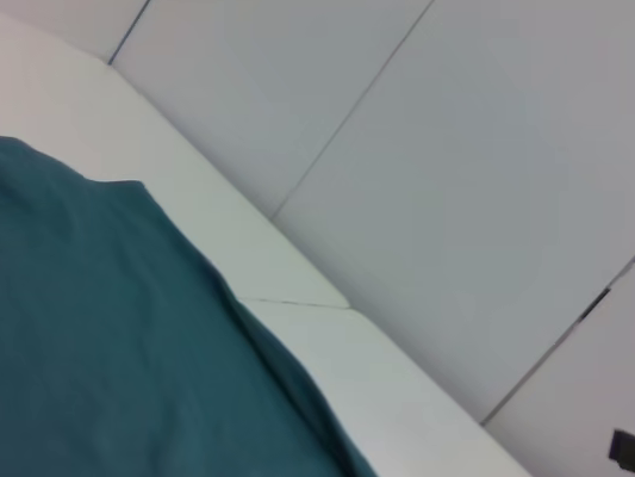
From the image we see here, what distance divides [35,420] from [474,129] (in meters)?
0.679

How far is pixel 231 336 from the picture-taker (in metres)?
0.575

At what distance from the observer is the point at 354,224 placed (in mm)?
960

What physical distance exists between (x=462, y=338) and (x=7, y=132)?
554mm

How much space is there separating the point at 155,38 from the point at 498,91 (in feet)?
1.785

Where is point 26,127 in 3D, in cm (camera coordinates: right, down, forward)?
(-27.6, -10.6, 68.5)

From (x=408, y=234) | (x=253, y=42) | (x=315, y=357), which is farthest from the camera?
(x=253, y=42)

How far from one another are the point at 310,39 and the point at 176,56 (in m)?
0.228

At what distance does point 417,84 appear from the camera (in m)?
0.939

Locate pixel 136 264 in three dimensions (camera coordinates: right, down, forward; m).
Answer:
(-0.143, 0.020, 0.567)

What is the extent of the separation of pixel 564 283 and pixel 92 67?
71.5 cm

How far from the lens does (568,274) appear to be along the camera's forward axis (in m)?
0.836

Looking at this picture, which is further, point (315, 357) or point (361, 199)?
point (361, 199)

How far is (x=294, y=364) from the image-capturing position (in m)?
0.586

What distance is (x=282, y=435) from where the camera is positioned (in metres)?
0.495

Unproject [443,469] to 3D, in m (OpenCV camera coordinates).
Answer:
(0.111, 0.204, 0.646)

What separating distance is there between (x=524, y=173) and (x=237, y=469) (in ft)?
1.870

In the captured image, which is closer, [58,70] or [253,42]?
[58,70]

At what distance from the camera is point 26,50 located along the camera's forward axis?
0.909 m

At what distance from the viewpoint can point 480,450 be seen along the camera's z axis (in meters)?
0.756

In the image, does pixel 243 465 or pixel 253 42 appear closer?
pixel 243 465

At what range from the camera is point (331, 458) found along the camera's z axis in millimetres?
511

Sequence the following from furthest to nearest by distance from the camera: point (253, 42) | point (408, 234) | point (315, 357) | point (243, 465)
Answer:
point (253, 42)
point (408, 234)
point (315, 357)
point (243, 465)
